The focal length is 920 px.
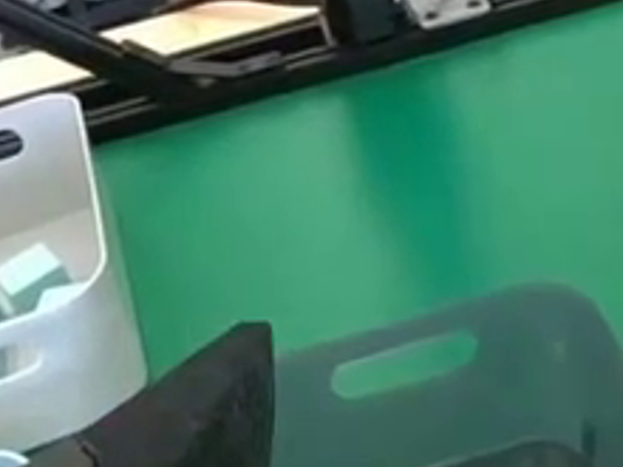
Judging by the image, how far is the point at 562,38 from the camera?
588mm

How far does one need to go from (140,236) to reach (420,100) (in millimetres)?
191

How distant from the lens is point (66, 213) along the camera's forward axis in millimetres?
554

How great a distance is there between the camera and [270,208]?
1.724ft

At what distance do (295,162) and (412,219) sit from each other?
0.318 ft

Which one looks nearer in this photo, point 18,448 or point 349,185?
point 18,448

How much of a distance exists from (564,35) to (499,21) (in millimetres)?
45

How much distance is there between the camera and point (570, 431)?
349 mm

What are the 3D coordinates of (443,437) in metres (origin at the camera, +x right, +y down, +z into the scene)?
(0.051, 0.078, 0.354)

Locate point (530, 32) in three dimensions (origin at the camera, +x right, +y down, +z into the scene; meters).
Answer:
(0.148, -0.135, 0.604)

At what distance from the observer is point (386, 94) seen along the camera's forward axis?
1.927 ft

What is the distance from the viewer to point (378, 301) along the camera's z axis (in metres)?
0.449

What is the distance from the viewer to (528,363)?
337 millimetres

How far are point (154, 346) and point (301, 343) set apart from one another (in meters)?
0.077

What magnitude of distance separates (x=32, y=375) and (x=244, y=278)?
5.13 inches

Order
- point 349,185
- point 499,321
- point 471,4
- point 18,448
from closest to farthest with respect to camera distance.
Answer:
1. point 499,321
2. point 18,448
3. point 349,185
4. point 471,4

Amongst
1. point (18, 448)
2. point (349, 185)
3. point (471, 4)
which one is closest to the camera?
point (18, 448)

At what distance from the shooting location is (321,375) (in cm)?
33.0

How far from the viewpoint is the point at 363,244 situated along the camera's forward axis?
1.583 feet

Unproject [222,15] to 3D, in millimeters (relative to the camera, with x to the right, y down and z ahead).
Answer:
(-69, -171, 717)

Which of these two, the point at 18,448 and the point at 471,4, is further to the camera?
the point at 471,4

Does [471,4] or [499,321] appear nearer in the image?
[499,321]
